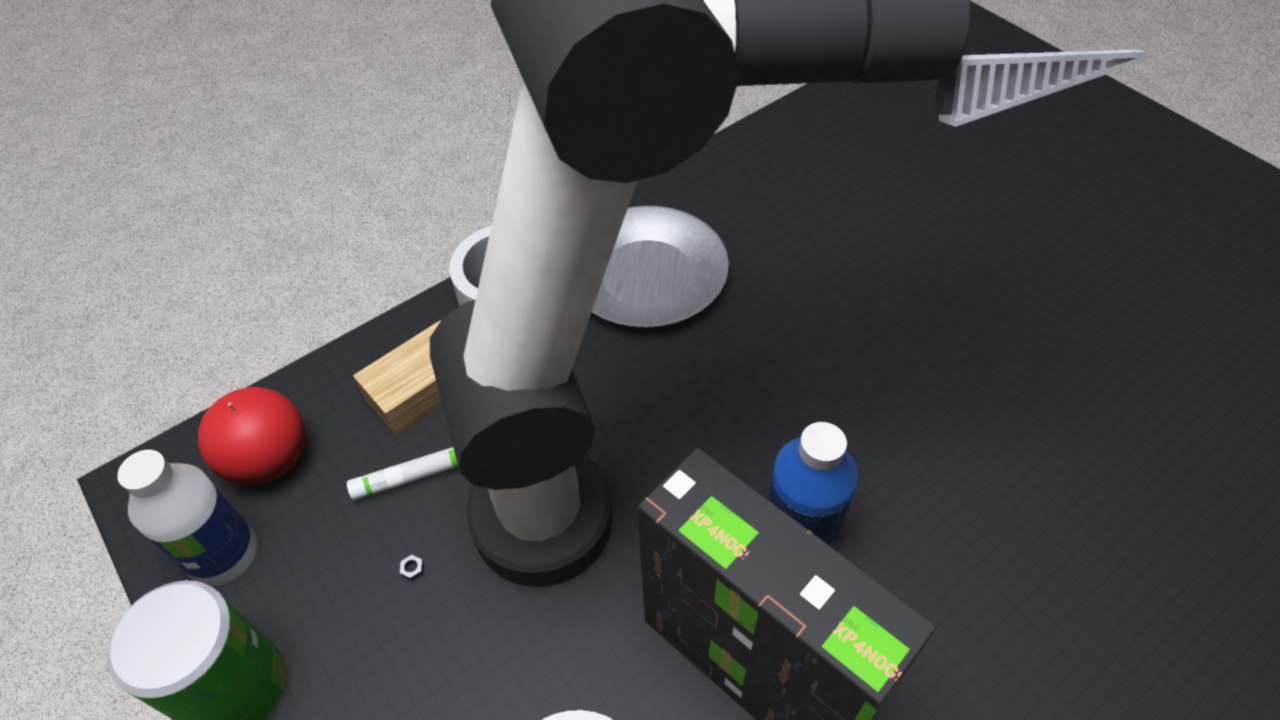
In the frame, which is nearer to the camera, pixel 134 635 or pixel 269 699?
pixel 134 635

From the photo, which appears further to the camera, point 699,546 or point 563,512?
point 563,512

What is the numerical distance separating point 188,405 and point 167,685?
4.347 ft

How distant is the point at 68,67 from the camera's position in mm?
2389

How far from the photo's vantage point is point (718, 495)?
0.513 metres

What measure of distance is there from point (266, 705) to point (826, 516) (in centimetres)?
41.2

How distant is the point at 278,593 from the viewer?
0.682 m

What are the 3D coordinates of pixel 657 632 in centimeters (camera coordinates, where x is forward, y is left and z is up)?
(65.4, -1.3, -20.1)

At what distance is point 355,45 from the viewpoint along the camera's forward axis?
7.912 feet

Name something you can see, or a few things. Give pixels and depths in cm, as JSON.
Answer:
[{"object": "marker", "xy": [402, 474], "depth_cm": 72.4}, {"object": "box", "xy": [768, 602], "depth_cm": 47.4}]

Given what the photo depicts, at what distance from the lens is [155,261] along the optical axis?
1.948m

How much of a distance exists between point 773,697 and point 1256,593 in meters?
0.391

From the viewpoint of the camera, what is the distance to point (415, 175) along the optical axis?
2.091 m

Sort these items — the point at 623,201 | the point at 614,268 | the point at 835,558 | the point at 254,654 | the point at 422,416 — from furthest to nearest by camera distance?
1. the point at 614,268
2. the point at 422,416
3. the point at 254,654
4. the point at 835,558
5. the point at 623,201

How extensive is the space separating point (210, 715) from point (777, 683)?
366 millimetres

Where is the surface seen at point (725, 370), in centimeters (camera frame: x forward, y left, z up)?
(79.6, -7.7, -0.9)

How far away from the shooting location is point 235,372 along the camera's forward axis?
69.27 inches

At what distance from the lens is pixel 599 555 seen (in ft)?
2.257
